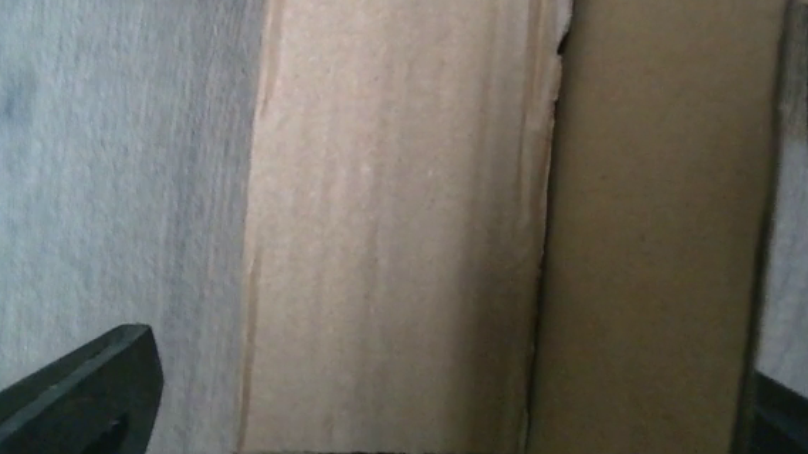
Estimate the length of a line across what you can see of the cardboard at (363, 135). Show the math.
Physical span ≈ 4.7 cm
Edge pixels: (256, 126), (548, 153)
Span in the image = √((548 - 256)² + (153 - 126)²) = 293 px
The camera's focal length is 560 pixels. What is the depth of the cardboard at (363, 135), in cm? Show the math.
Distance from the camera = focal length · physical span / span in the image = 560 · 4.7 / 293 = 9.0 cm
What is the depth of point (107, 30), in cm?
16.2
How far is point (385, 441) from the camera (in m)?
0.09
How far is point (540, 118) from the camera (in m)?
0.09
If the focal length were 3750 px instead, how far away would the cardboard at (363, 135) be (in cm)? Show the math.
Distance from the camera = focal length · physical span / span in the image = 3750 · 4.7 / 293 = 60.2 cm
